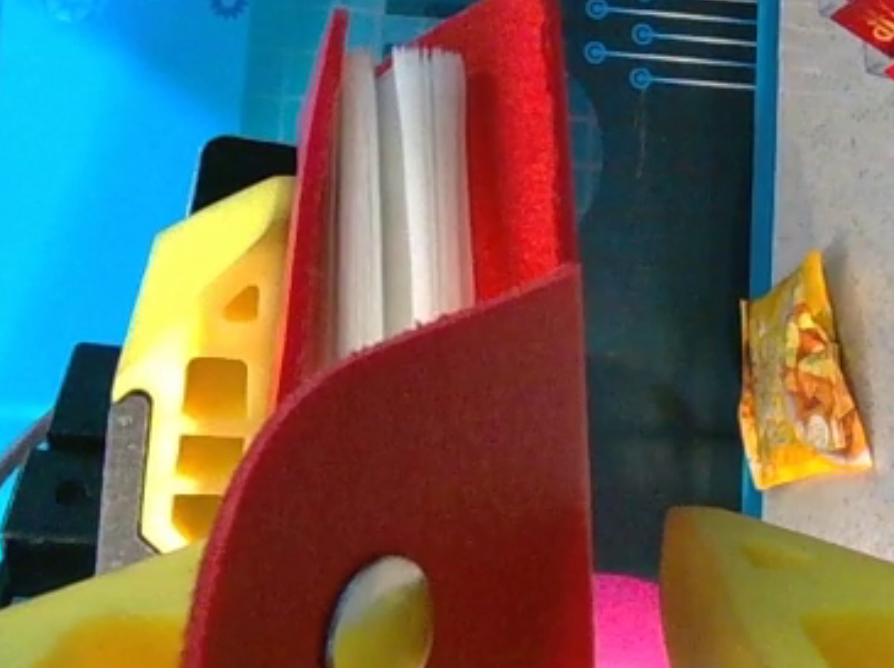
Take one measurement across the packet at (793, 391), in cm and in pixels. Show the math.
True size ≈ 12.0 cm
Opposite edges: (769, 294), (815, 477)
Size in pixels = √((815 - 769)² + (477 - 294)²) = 189 px
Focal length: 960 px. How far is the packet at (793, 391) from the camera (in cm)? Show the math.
Distance from the camera = focal length · true size / size in pixels = 960 · 12.0 / 189 = 61.0 cm
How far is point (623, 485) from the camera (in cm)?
75.5
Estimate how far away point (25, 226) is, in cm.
72.8
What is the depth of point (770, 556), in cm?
7.8
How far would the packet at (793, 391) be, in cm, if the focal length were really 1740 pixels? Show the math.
Distance from the camera = focal length · true size / size in pixels = 1740 · 12.0 / 189 = 110.5 cm
